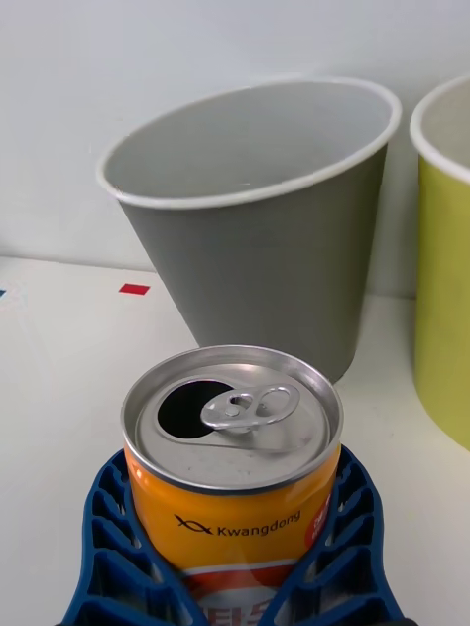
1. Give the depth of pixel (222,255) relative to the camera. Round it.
23 centimetres
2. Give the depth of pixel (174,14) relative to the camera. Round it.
32 centimetres
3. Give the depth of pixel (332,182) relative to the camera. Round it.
20 centimetres
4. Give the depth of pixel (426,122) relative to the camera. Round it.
22 centimetres
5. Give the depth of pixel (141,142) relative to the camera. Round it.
32 centimetres
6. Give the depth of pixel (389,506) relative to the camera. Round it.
29 centimetres
